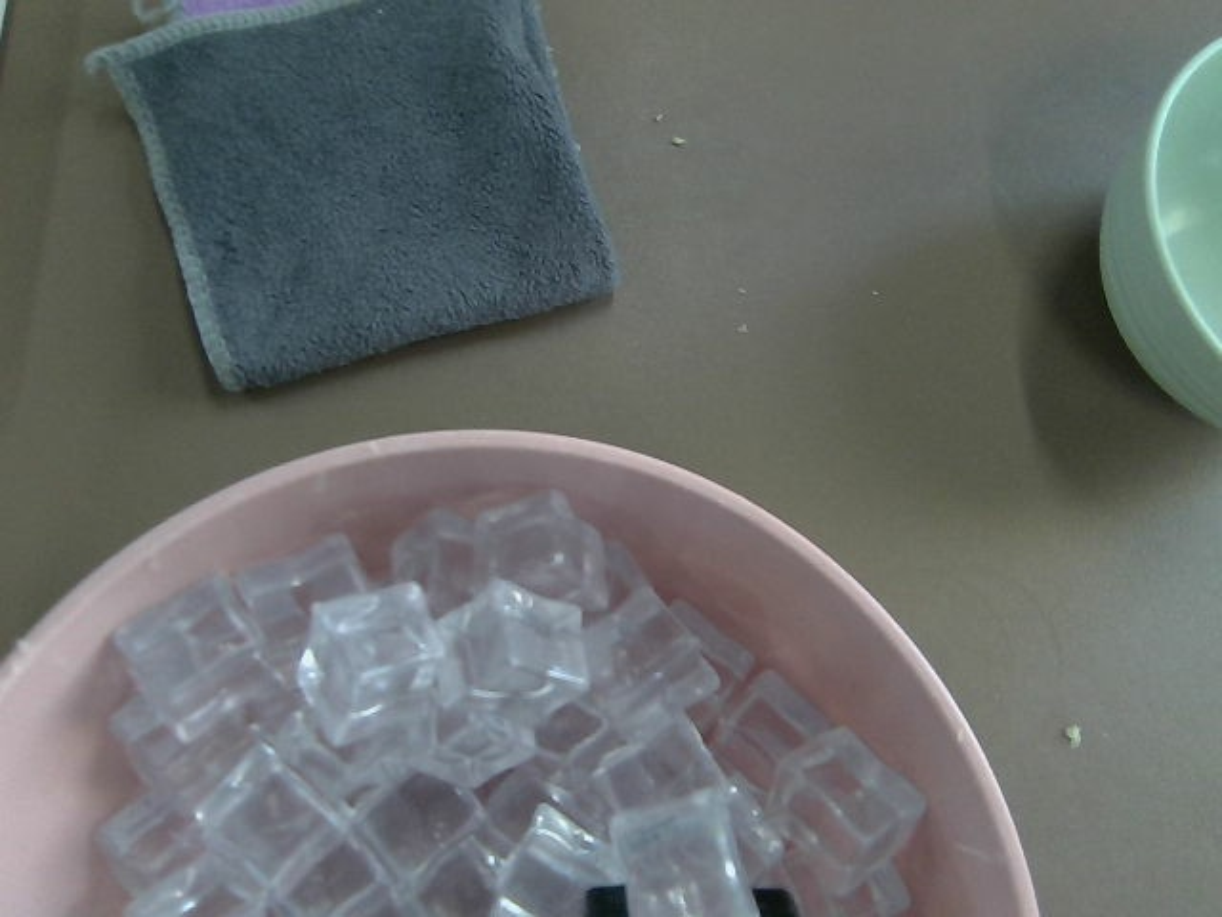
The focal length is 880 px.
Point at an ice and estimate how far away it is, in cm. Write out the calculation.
Pixel: (367, 677)
Endpoints: (299, 684), (441, 639)
Apparent span = sqrt((441 - 299)^2 + (684 - 639)^2) = 149 px
Actual span ≈ 3.0 cm
Distance from the camera = focal length * actual span / apparent span = 880 * 3.0 / 149 = 17.7 cm
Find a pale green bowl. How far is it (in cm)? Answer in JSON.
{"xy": [1159, 243], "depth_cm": 23.7}
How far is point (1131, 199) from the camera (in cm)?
25.0
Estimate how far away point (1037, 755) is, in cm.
26.5
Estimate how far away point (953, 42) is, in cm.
31.7
